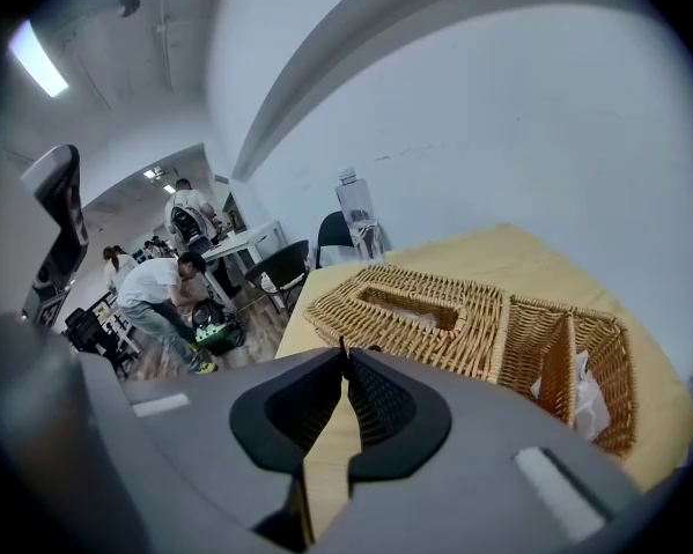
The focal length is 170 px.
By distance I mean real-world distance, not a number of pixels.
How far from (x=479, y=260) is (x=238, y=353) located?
1645 millimetres

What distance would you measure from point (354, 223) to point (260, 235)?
1.35 meters

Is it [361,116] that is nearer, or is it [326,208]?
[361,116]

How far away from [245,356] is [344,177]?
1.47 meters

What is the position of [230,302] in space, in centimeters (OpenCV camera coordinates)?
(-125.5, 29.1, 170.4)

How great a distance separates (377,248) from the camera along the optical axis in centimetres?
35.6

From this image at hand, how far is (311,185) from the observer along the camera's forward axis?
38.13 inches

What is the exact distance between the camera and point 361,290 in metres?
0.21

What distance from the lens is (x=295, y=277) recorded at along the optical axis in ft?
3.90

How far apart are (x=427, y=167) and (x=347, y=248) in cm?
66.9

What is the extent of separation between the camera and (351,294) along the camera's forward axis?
0.21 meters

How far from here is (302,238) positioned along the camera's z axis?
150.6 centimetres

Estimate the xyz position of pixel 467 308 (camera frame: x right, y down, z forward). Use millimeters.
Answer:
(117, 32, 149)

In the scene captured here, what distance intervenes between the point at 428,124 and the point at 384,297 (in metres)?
0.54

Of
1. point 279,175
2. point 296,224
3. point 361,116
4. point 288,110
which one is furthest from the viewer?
point 296,224

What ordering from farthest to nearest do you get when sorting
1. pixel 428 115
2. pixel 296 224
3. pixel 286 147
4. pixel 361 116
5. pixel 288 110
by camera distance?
pixel 296 224 → pixel 286 147 → pixel 288 110 → pixel 361 116 → pixel 428 115

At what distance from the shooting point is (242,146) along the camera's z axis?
1032 millimetres

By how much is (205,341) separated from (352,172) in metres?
1.69

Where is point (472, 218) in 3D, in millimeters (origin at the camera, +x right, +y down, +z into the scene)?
(394, -179, 455)

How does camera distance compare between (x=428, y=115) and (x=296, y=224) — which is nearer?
(x=428, y=115)

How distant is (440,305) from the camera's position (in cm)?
16.3

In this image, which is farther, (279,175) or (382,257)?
(279,175)

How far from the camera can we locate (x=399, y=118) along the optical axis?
1.376ft
